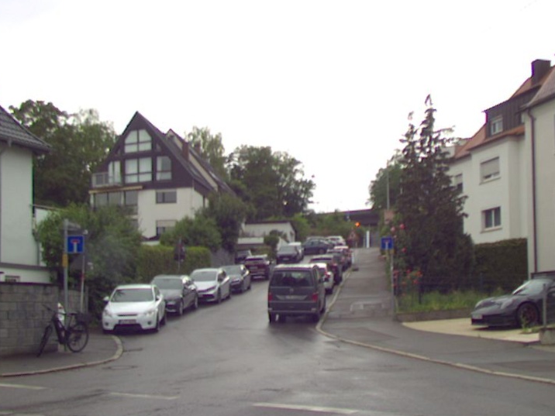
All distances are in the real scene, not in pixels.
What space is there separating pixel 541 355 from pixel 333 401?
7542 mm

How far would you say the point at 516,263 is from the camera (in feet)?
114

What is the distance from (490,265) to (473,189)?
14232 millimetres

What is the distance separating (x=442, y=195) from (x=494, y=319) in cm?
1163

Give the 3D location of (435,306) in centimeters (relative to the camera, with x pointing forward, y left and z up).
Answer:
(2725, -554, -340)

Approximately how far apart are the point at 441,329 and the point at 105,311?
39.1 feet

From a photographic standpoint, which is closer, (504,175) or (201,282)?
(201,282)

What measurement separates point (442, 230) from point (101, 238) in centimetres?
1355

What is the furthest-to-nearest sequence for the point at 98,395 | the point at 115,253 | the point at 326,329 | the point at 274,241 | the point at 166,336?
the point at 274,241 > the point at 115,253 > the point at 326,329 > the point at 166,336 > the point at 98,395

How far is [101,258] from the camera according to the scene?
88.9ft

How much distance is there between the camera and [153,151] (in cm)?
6944

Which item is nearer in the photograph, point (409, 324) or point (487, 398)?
point (487, 398)

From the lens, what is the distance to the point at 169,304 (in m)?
29.6

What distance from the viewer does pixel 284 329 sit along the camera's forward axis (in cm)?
2671

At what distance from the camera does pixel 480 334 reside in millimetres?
20968

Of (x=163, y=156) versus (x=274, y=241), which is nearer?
(x=163, y=156)

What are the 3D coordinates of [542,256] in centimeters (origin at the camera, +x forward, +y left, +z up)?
(3274, -1109, -204)

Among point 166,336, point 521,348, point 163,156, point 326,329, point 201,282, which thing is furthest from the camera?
point 163,156

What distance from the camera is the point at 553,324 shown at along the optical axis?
784 inches

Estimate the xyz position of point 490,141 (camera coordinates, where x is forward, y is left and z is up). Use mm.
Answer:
(48692, -13018, 3895)

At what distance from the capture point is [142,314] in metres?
24.0

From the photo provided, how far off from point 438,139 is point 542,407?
82.4 ft

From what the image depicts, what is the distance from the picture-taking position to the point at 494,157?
4596 centimetres
